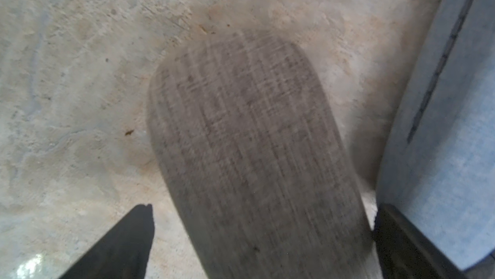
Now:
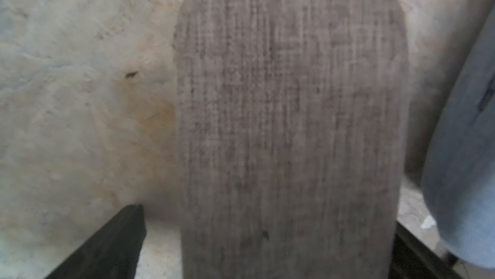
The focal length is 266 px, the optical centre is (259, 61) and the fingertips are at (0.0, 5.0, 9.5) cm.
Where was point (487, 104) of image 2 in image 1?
[412, 138]
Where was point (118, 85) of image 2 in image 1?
[120, 141]
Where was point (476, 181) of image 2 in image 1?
[403, 204]
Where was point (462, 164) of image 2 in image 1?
[396, 189]
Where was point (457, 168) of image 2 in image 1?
[393, 192]
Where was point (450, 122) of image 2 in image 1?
[390, 151]
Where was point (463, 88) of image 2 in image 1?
[399, 121]
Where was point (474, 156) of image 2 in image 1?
[403, 183]
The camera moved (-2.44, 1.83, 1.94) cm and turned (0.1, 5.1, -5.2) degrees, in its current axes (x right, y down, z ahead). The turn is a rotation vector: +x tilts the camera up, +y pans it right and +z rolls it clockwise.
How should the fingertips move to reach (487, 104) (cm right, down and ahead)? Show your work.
In image 1: (412, 138)
Lens distortion: small
Without the rotation = (412, 138) rotated by (-0.1, -5.1, 5.2) degrees = (375, 147)
Shift in x = 375 − 487 = -112 px
Pixels from centre = 375 − 259 = 116 px
Depth = (focal length × move right − pixels from centre × move ahead) ÷ shift = (266 × (-2.44) − 116 × 1.94) ÷ (-112) = (-649.04 − 225.04) ÷ (-112) = -874.08 ÷ (-112) = 7.8 cm
Right of the camera = (x − centre x) × depth ÷ focal length = (487 − 259) × 7.8 ÷ 266 = 6.7 cm
Down from the camera = (y − centre y) × depth ÷ focal length = (104 − 61) × 7.8 ÷ 266 = 1.3 cm
Offset = (right, down, depth) − fingertips = (6.7, 1.3, 7.8) − (0.0, 5.0, 9.5) = (6.7, -3.7, -1.7) cm
Between the fingers? no
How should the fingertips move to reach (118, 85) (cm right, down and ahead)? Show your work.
In image 1: (120, 141)
Lens distortion: small, but non-square pixels can throw off triangulation
Depth ≈ 8.4 cm
Right of the camera = (x − centre x) × depth ÷ focal length = (118 − 259) × 8.4 ÷ 266 = -4.5 cm
Down from the camera = (y − centre y) × depth ÷ focal length = (85 − 61) × 8.4 ÷ 266 = 0.8 cm
Offset = (right, down, depth) − fingertips = (-4.5, 0.8, 8.4) − (0.0, 5.0, 9.5) = (-4.5, -4.2, -1.1) cm
Between the fingers? no
